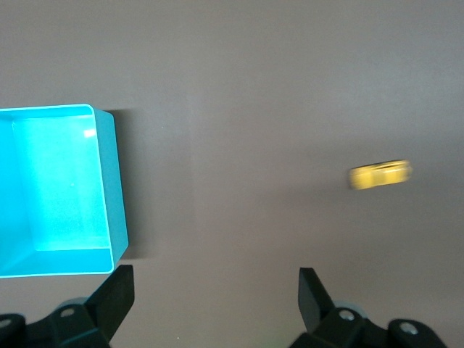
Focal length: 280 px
### Not the length, the width: how wide is the small yellow car? Tell me briefly.
Around 4.7cm across.

### What depth does the camera see the turquoise bin at? Tell me briefly.
Looks like 63.1cm.

### What's the biggest dimension of the small yellow car? Answer in a sentence.
It measures roughly 13.3cm.

### Report the depth value at the small yellow car. Tell me briefly.
Estimated at 59.0cm.

